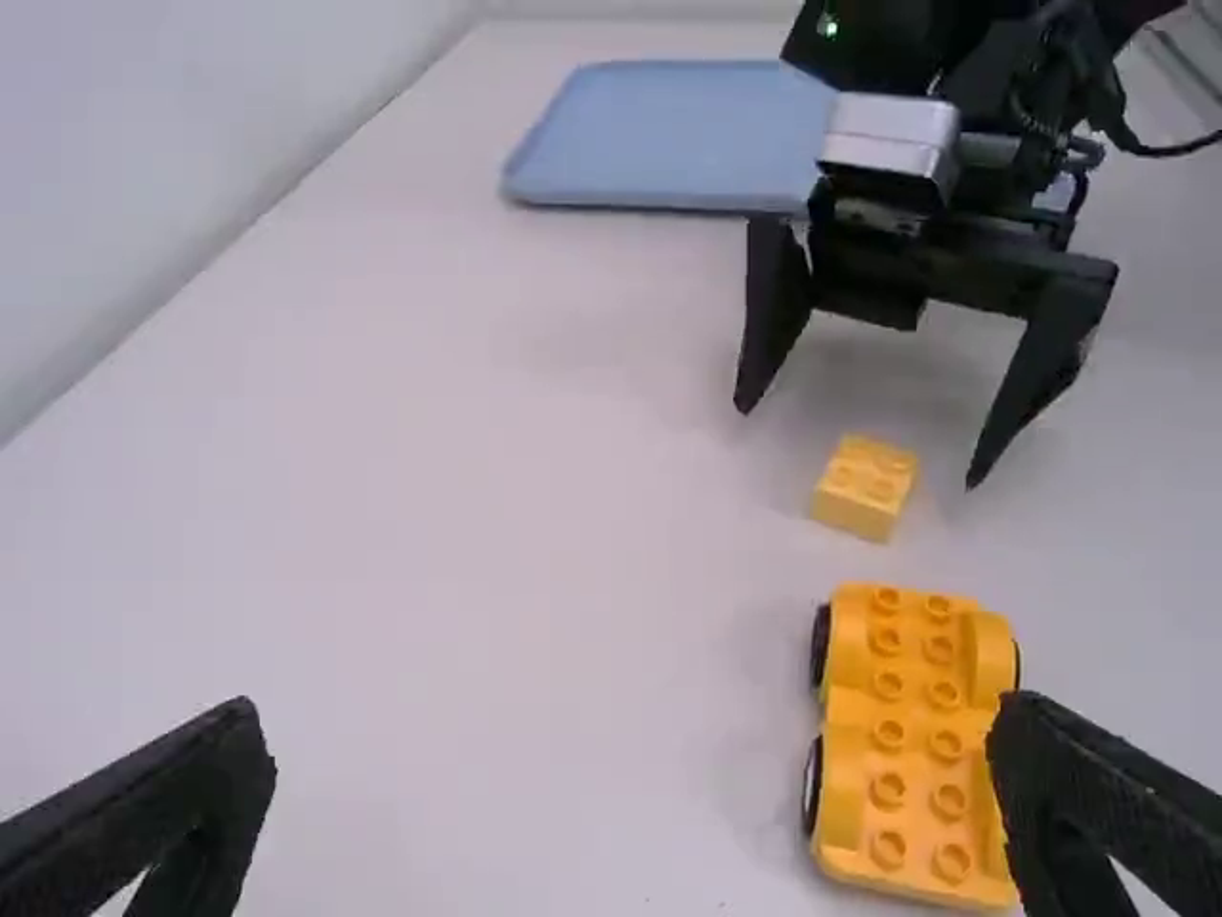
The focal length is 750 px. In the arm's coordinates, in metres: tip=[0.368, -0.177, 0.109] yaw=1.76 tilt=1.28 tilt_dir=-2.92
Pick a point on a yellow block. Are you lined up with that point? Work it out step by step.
Yellow block: pixel (919, 669)
Where the gripper would land if lowered straight down: below the picture
Gap right in the picture ≈ 0.078 m
Gap up in the picture ≈ 0.081 m
Picture right, in the arm's axes = (cos(yaw), sin(yaw)) = (cos(1.76), sin(1.76)) = (-0.188, 0.982)
Picture up, in the arm's axes = (-sin(yaw), cos(yaw)) = (-0.982, -0.188)
Move = gap right × picture right + gap up × picture up = 0.078 × (-0.188, 0.982) + 0.081 × (-0.982, -0.188) = (-0.094, 0.061) m
New position = tip + move = (0.368, -0.177) + (-0.094, 0.061) = (0.274, -0.116) m
Distance to move = √((-0.094)² + 0.061²) = 0.112 m
Lined up (within 0.02 m)? 0.112 ≥ 0.02, so no
